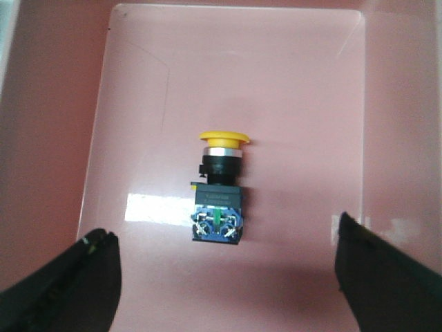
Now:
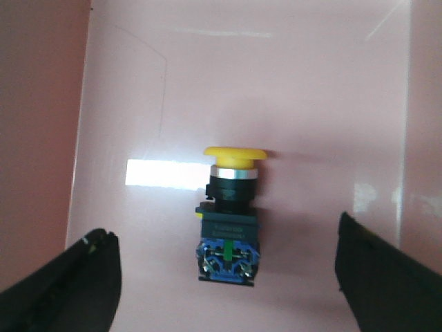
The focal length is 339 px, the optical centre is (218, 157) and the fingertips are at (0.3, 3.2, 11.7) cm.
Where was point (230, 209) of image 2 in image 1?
[219, 181]
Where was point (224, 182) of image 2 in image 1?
[214, 159]
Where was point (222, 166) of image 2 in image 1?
[213, 146]
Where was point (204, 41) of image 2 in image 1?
[201, 53]
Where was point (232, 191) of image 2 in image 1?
[220, 165]
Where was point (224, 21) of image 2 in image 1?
[219, 38]
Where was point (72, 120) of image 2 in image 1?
[89, 117]
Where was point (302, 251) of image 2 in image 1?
[280, 223]
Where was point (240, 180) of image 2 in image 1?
[227, 157]
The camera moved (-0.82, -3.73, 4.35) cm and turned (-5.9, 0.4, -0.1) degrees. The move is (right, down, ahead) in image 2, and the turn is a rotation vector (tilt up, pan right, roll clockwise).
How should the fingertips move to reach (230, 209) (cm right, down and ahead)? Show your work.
Match in image 1: (219, 181)
Lens distortion: small
Without the rotation = (219, 181) rotated by (5.9, -0.4, 0.1) degrees = (217, 146)
Parallax in y = 146 - 209 = -63 px
Pixels from centre = 146 - 157 = -11 px
Depth = (focal length * move down - pixels from centre * move ahead) / parallax = (339 * (-3.73) - (-11) * 4.35) / (-63) = (-1264.47 - (-47.85)) / (-63) = -1216.62 / (-63) = 19.3 cm
Right of the camera = (x - centre x) * depth / focal length = (230 - 218) * 19.3 / 339 = 0.7 cm
Down from the camera = (y - centre y) * depth / focal length = (209 - 157) * 19.3 / 339 = 3.0 cm
From the fingertips = (right, down, depth) - fingertips = (0.7, 3.0, 19.3) - (0.3, 3.2, 11.7) = (0.4, -0.2, 7.6) cm
Would the fingertips close on that exact spot? no
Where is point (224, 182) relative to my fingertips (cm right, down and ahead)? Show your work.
Match in image 1: (214, 159)
Lens distortion: small
Without the rotation = (214, 159) rotated by (5.9, -0.4, 0.1) degrees = (212, 124)
Parallax in y = 124 - 182 = -58 px
Pixels from centre = 124 - 157 = -33 px
Depth = (focal length * move down - pixels from centre * move ahead) / parallax = (339 * (-3.73) - (-33) * 4.35) / (-58) = (-1264.47 - (-143.55)) / (-58) = -1120.92 / (-58) = 19.3 cm
Right of the camera = (x - centre x) * depth / focal length = (224 - 218) * 19.3 / 339 = 0.3 cm
Down from the camera = (y - centre y) * depth / focal length = (182 - 157) * 19.3 / 339 = 1.4 cm
From the fingertips = (right, down, depth) - fingertips = (0.3, 1.4, 19.3) - (0.3, 3.2, 11.7) = (0.0, -1.8, 7.6) cm
Would the fingertips close on that exact spot? no
